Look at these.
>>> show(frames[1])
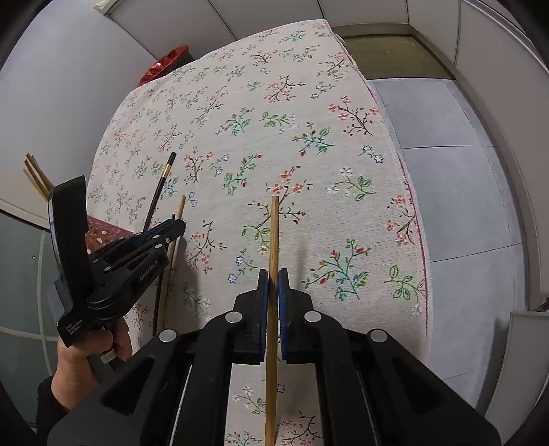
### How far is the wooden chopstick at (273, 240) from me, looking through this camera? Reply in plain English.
Roughly 133 mm.

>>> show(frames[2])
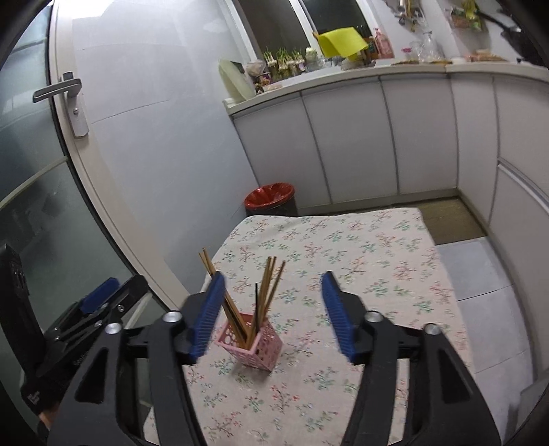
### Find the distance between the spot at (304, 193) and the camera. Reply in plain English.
Its depth is about 1214 mm.

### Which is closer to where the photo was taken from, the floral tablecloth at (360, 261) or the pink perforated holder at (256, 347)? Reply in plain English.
That's the pink perforated holder.

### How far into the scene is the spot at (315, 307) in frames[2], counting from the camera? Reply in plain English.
Roughly 418 mm.

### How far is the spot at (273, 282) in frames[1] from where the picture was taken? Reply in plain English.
The camera is 119 mm from the spot at (273, 282) in frames[1].

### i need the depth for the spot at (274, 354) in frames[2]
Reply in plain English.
336 mm from the camera.

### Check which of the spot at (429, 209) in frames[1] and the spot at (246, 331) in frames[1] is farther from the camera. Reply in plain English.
The spot at (429, 209) in frames[1] sits farther back.

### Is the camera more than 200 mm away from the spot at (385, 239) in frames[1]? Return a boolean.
false

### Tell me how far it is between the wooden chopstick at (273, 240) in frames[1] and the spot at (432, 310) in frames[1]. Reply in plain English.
The distance is about 135 mm.

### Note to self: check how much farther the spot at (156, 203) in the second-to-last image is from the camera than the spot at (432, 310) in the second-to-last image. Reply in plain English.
Roughly 151 mm farther from the camera.

